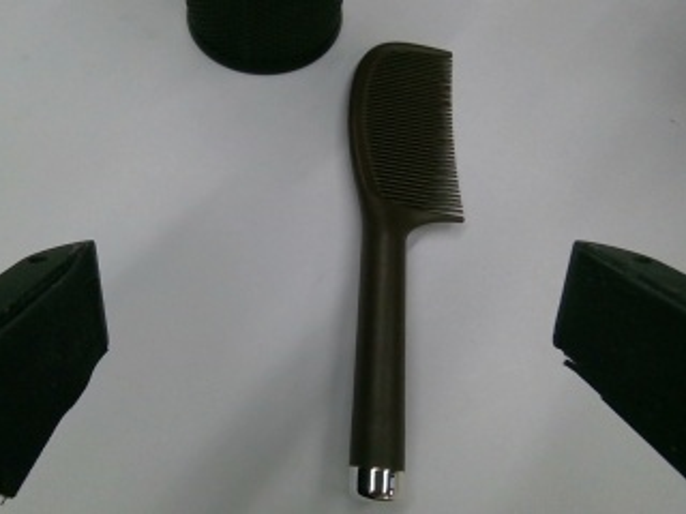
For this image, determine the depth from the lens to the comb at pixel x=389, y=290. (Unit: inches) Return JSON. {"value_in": 7.2}
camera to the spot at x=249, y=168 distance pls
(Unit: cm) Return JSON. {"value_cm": 21.4}
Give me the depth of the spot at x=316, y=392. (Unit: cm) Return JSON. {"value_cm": 18.0}
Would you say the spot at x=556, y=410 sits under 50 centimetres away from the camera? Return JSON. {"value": true}
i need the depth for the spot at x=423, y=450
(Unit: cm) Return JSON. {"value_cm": 17.8}
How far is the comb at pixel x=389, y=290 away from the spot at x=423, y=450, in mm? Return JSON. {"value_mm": 62}
